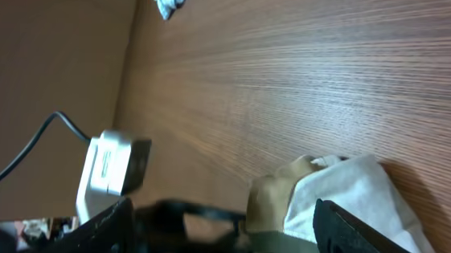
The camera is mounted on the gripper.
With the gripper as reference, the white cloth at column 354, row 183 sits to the right.
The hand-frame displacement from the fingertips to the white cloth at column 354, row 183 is 7.4 cm right, 3.1 cm down and 5.3 cm forward.
